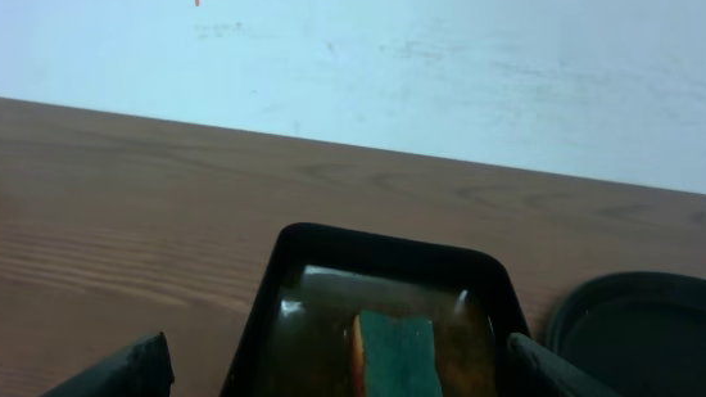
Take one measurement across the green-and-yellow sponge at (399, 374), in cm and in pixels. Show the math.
Actual size ≈ 4.6 cm
Opposite edges: (364, 377), (437, 372)
Apparent size = √((437 - 364)² + (377 - 372)²) = 73 px
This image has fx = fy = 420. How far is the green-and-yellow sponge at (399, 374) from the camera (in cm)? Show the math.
Distance from the camera = focal length · actual size / apparent size = 420 · 4.6 / 73 = 26.5 cm
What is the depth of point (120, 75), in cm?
56.5
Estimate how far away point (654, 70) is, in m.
0.522
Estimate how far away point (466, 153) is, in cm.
59.9
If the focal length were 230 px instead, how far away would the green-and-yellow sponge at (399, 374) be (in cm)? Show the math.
Distance from the camera = focal length · actual size / apparent size = 230 · 4.6 / 73 = 14.5 cm
